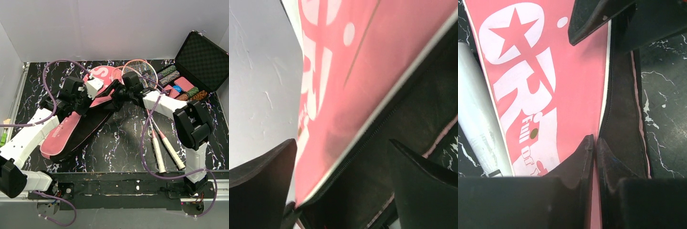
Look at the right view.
In camera coordinates, the white-grey tube at 466,105 has a depth of 329 millimetres.
The camera is separated from the point at 684,67 by 287 millimetres.
The distance between the camera and the point at 481,131 comes out to 326 millimetres.
From the white-grey tube at 466,105 to the point at 481,131 it is 45 millimetres.
The Euclidean distance from the point at 575,60 to the point at 666,89 measures 165 millimetres.
